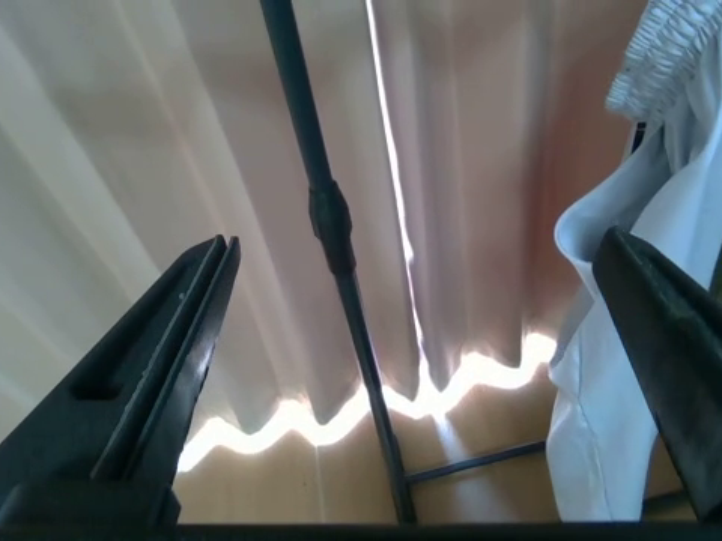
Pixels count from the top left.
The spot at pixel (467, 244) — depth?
87.7 cm.
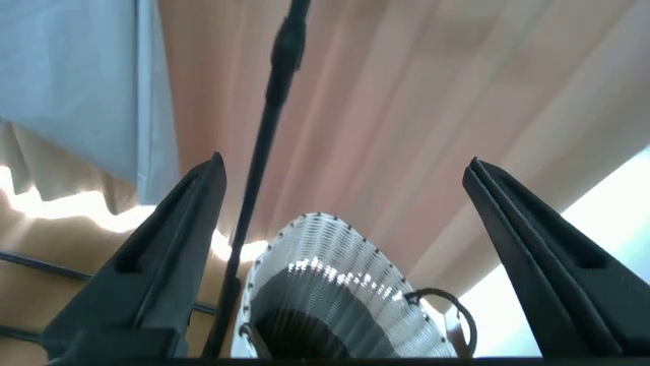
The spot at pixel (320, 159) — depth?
79.0 cm.
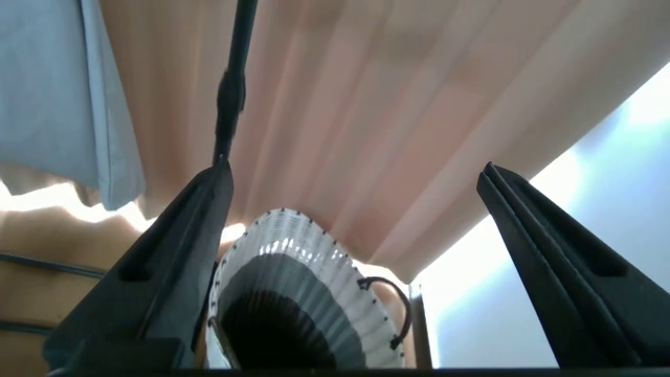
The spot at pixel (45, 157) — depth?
56.7 cm.
